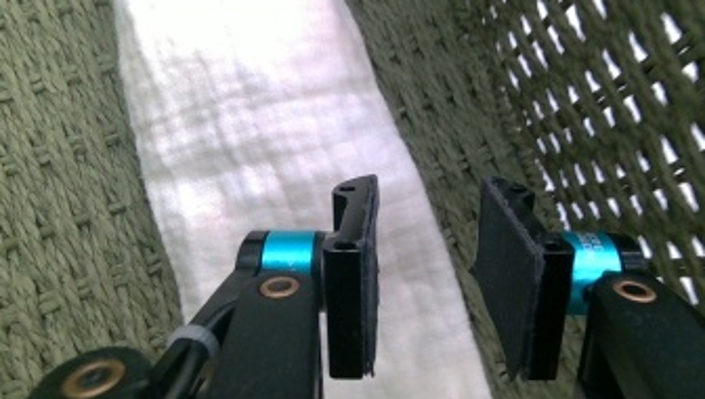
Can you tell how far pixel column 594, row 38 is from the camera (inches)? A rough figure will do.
That's 5in.
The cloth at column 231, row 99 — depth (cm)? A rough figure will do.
16cm.
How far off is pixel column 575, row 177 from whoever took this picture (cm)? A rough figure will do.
It's roughly 15cm from the lens.
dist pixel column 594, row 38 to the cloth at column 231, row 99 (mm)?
My estimate is 117mm.
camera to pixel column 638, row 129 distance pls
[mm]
About 117mm.
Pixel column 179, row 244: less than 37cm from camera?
yes
